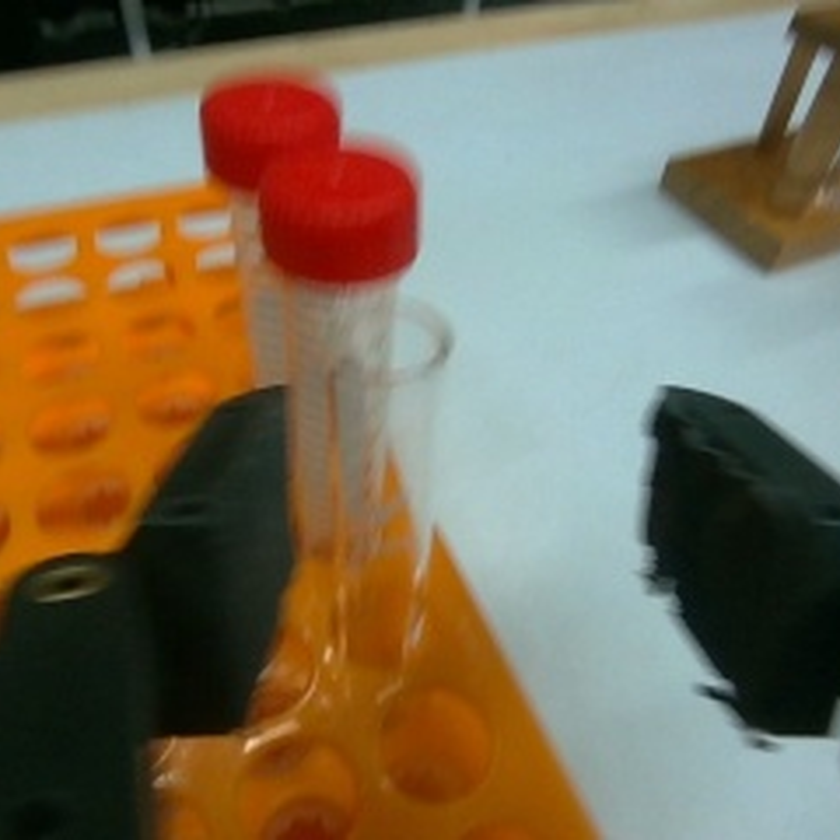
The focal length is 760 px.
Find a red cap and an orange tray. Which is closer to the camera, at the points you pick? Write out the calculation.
Red cap: at (271, 113), depth ≈ 10.9 cm
Orange tray: at (8, 358), depth ≈ 17.6 cm
Compare the depths: 10.9 < 17.6
Answer: red cap
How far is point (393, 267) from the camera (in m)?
0.10
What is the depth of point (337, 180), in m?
0.10
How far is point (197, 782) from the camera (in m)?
0.10
